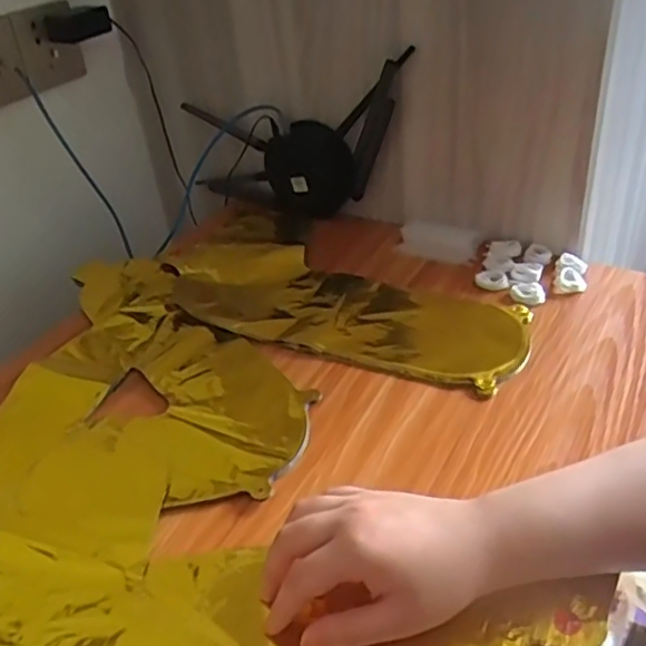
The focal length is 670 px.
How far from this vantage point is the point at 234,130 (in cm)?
82.1

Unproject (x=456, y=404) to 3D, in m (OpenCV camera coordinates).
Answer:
(0.108, 0.067, 0.550)

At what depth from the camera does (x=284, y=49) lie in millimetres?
743

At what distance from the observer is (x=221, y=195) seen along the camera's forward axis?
0.906 metres

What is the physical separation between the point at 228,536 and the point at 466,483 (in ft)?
0.564

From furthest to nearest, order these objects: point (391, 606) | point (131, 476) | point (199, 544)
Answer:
point (131, 476), point (199, 544), point (391, 606)

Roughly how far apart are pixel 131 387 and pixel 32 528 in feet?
0.515

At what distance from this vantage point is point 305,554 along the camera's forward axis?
399mm

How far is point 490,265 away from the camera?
69.4 cm

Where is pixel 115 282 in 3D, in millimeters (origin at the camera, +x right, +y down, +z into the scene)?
(-232, -45, 739)

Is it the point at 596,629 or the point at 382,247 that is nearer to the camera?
the point at 596,629

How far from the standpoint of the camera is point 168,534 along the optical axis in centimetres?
46.9

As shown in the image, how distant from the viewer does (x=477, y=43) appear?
0.632 m

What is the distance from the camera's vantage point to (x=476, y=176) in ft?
2.391

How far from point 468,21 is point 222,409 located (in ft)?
1.378

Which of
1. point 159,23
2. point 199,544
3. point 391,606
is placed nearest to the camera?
point 391,606

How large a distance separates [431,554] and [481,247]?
408mm

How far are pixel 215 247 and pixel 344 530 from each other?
1.482 feet

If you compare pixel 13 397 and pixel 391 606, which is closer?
pixel 391 606

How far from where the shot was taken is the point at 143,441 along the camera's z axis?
1.765ft

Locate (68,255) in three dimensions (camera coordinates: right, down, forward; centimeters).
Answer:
(-31.7, -8.4, 81.9)

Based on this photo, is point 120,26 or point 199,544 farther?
point 120,26

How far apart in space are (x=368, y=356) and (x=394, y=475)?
131 millimetres
